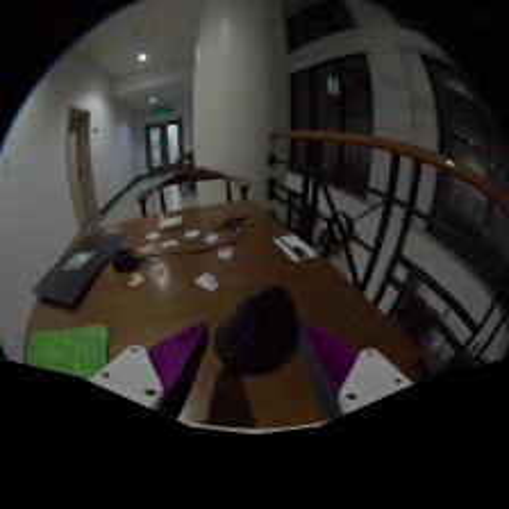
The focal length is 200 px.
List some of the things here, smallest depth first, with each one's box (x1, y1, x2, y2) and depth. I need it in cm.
- white sticker: [127, 273, 145, 286], 33.0 cm
- white sticker: [195, 273, 218, 291], 33.4 cm
- small black box: [111, 248, 139, 273], 33.6 cm
- white sticker: [150, 266, 168, 282], 34.6 cm
- white sticker: [218, 248, 234, 259], 41.0 cm
- white paper card: [273, 234, 318, 261], 46.0 cm
- wooden chair: [136, 168, 250, 216], 118.4 cm

